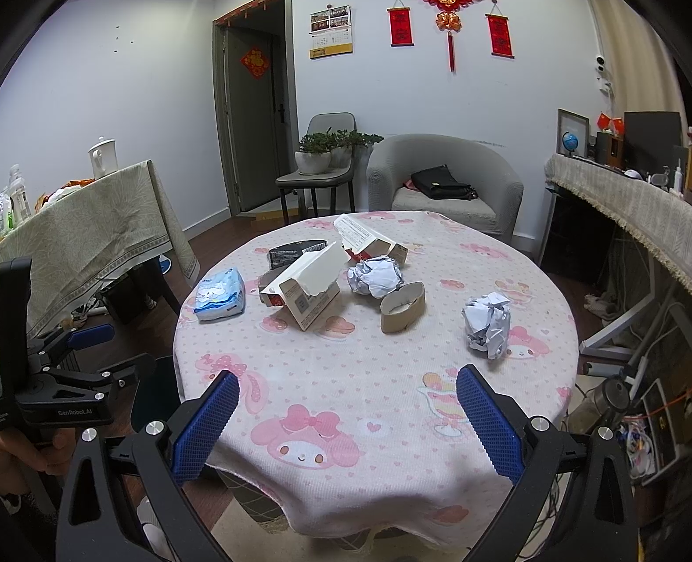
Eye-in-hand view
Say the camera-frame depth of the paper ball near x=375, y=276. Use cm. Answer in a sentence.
Seen from the camera, the paper ball near x=375, y=276 lies at a depth of 26.0 centimeters.
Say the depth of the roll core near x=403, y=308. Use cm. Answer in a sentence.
Seen from the camera, the roll core near x=403, y=308 lies at a depth of 23.5 centimeters.
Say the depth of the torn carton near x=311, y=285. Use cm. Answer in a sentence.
Seen from the camera, the torn carton near x=311, y=285 lies at a depth of 22.9 centimeters.
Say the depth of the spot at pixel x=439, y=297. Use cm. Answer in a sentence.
Seen from the camera, the spot at pixel x=439, y=297 lies at a depth of 28.3 centimeters.
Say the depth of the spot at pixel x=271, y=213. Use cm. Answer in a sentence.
Seen from the camera, the spot at pixel x=271, y=213 lies at a depth of 200.2 centimeters.
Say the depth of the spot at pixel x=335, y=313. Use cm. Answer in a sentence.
Seen from the camera, the spot at pixel x=335, y=313 lies at a depth of 27.0 centimeters.
